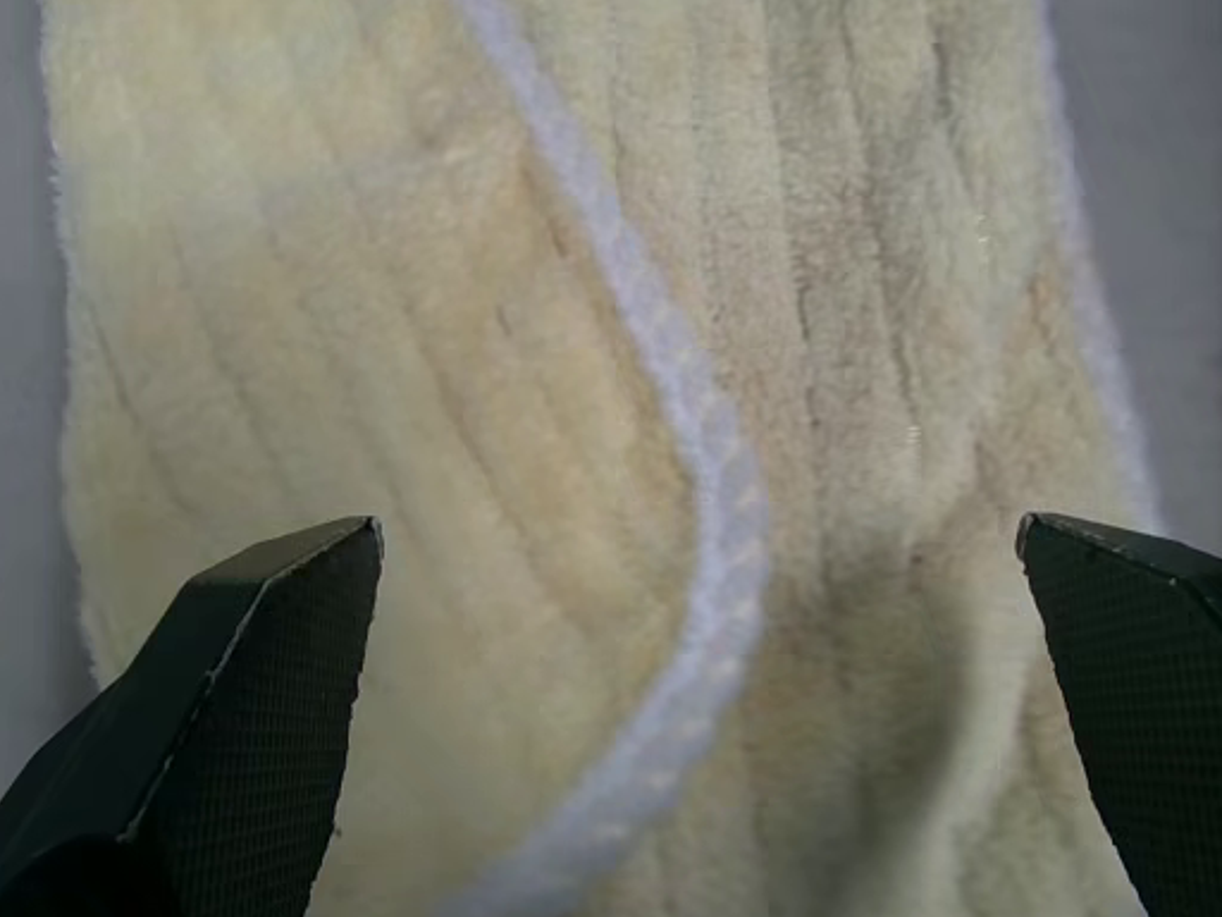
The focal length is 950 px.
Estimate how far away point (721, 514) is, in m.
0.120
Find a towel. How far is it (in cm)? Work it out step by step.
Location: (390, 139)
Edges: (63, 463), (1139, 463)
Span in the image = 1139 - 63 = 1076 px
True span ≈ 14.7 cm
Depth = focal length · true span / span in the image = 950 · 14.7 / 1076 = 13.0 cm
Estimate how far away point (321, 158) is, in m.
0.137
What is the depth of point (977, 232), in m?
0.128
